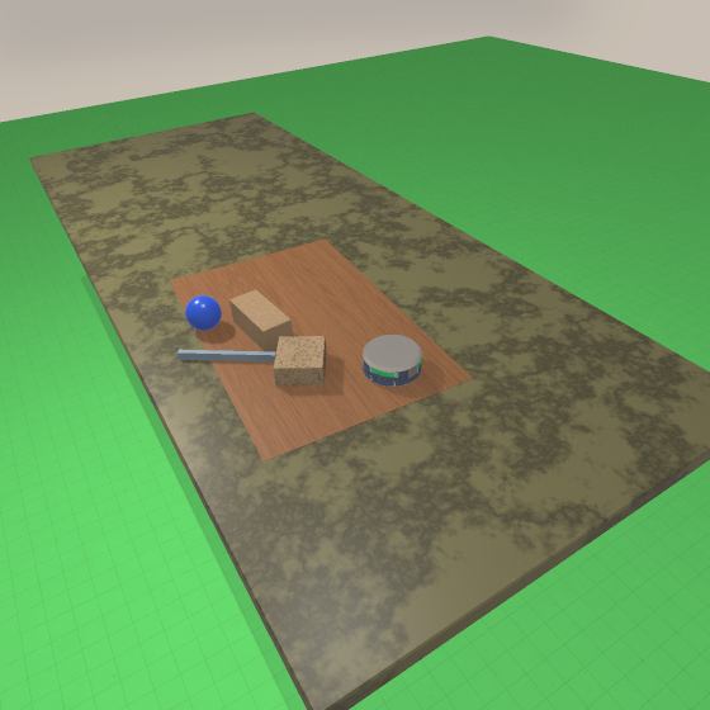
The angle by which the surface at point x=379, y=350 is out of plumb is 90 degrees.
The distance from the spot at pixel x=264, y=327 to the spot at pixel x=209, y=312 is 10.2 cm.
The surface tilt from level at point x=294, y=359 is 0 degrees.
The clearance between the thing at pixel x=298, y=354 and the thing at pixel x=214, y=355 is 0.6 cm.
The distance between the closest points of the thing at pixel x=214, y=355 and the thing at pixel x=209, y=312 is 4.9 cm.
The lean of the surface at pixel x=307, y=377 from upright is 0 degrees.
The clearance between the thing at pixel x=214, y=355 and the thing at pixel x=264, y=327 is 1.0 cm.
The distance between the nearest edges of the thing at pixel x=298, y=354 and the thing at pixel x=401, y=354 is 5.5 cm.
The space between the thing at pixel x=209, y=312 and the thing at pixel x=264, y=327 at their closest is 1.5 cm.
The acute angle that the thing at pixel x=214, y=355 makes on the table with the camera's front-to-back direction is 84 degrees.
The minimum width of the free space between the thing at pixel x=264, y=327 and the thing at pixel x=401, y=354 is 12.3 cm.
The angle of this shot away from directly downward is 51 degrees.
